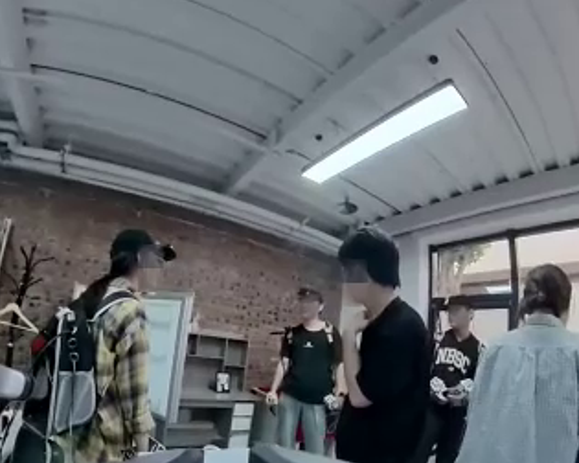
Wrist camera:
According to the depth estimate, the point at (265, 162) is 8.0 ft from the camera.
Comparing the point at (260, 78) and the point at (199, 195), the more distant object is the point at (199, 195).
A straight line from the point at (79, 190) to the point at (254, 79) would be 6.2 ft long.
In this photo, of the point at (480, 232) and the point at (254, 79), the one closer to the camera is the point at (254, 79).
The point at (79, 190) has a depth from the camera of 7.5 ft.
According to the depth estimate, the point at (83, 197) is 7.5 ft from the camera.
